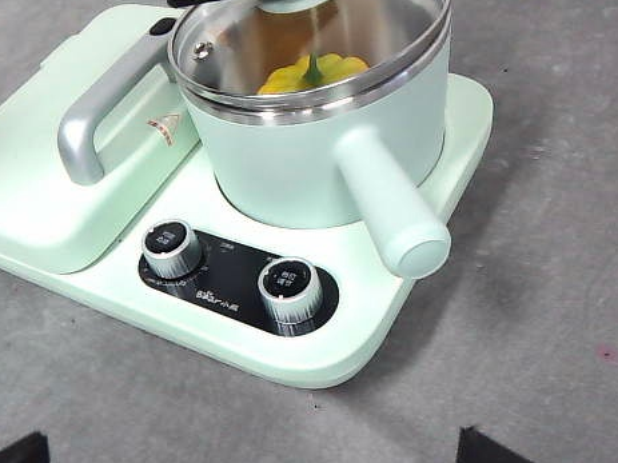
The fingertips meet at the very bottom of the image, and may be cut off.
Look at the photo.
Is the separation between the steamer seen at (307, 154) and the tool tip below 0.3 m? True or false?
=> True.
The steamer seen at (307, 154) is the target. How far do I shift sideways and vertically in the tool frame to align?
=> Right by 0.029 m, up by 0.032 m.
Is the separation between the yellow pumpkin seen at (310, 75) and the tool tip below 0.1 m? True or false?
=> False.
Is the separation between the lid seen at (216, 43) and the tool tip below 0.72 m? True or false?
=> True.
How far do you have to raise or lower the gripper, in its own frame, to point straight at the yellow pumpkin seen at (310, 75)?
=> Up by 0.071 m.
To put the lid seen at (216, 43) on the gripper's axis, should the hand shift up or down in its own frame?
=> Up.
